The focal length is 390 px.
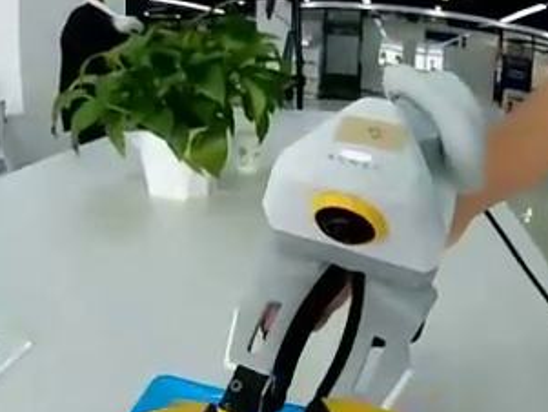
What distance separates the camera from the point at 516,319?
348 millimetres

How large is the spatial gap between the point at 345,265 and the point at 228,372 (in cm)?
18.6

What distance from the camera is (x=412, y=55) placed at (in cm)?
552.3

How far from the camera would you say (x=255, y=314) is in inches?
6.72

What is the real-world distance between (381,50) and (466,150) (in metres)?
6.21

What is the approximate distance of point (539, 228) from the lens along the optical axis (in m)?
2.55

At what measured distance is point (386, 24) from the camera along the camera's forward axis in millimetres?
5418

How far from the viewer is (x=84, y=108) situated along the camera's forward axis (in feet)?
1.66

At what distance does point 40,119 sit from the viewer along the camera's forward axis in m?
2.55

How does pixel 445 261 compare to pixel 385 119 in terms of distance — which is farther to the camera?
pixel 445 261

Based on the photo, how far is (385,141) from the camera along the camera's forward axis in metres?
0.12

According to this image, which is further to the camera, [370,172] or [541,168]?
[541,168]

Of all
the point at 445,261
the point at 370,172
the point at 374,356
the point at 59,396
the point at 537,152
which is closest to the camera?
the point at 370,172

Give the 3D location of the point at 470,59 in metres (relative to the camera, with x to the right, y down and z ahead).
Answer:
(3.149, -2.388, 5.282)

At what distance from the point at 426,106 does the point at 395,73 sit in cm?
2.2

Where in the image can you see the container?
(155, 401)

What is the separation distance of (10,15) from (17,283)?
9.439 feet

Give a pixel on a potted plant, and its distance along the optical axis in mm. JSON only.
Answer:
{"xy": [182, 92], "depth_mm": 541}

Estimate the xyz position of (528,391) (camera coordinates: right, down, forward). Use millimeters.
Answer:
(227, 157, 254)
